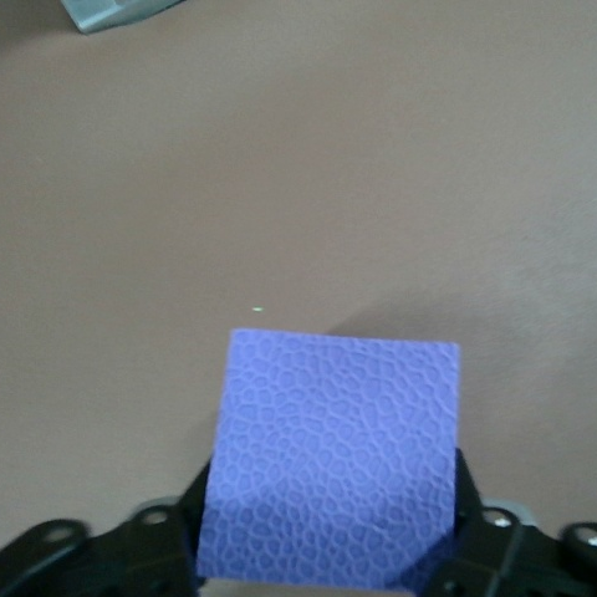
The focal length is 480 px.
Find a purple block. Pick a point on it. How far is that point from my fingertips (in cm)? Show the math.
Where the fingertips would meet: pixel (338, 486), depth ≈ 16.4 cm
Purple block: pixel (332, 484), depth ≈ 11.6 cm
Forward = object depth − fingertip depth = 11.6 − 16.4 = -4.8 cm
Right of the fingertips ≈ 0.2 cm
Down from the fingertips ≈ -1.9 cm
Distance = √(forward² + right² + down²) = √((-4.8)² + 0.2² + (-1.9)²) = 5.2 cm
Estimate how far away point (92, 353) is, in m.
0.187
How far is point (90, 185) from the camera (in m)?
0.208
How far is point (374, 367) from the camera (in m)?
0.123
